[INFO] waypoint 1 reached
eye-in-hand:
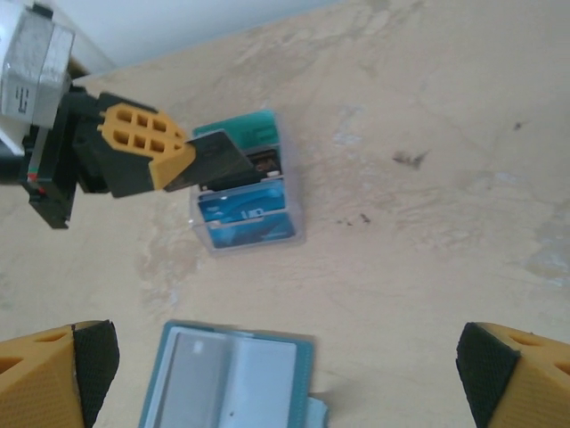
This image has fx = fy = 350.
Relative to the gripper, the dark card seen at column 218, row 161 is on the left.
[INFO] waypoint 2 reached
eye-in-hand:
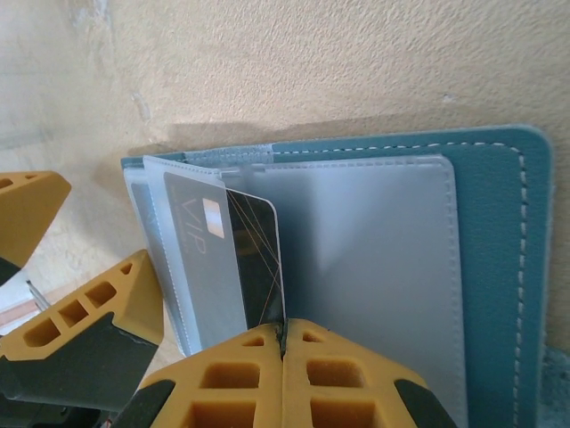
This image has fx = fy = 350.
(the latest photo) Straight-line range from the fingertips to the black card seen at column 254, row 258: two centimetres.
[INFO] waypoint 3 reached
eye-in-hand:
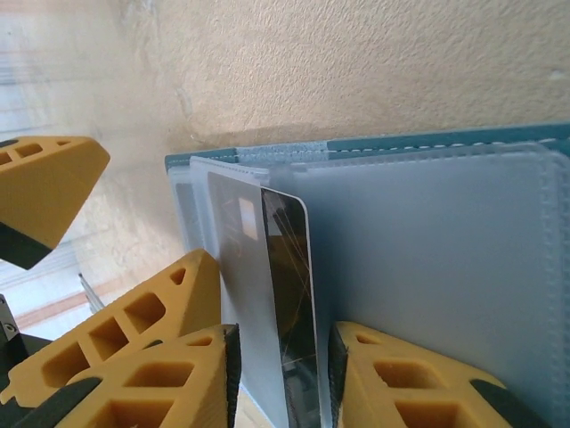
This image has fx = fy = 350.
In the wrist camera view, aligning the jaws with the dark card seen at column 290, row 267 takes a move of zero centimetres right and two centimetres up.
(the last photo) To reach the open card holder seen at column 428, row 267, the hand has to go right.
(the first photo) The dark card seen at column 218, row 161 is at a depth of twenty-eight centimetres.
